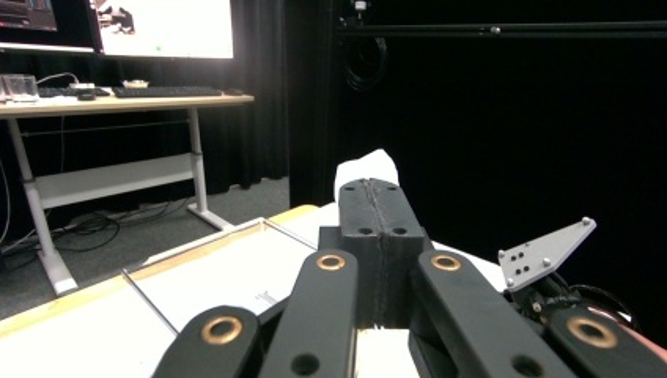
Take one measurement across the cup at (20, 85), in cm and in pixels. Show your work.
Actual size ≈ 8.0 cm
Edges: (20, 74), (20, 101)
Size in the image = 101 - 74 = 27 px
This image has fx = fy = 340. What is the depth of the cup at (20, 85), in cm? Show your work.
Distance = focal length × actual size / size in the image = 340 × 8.0 / 27 = 100.7 cm
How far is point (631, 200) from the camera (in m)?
0.962
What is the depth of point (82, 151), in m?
1.632
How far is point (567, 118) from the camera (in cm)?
102.6
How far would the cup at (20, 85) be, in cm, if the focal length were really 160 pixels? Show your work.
Distance = focal length × actual size / size in the image = 160 × 8.0 / 27 = 47.4 cm
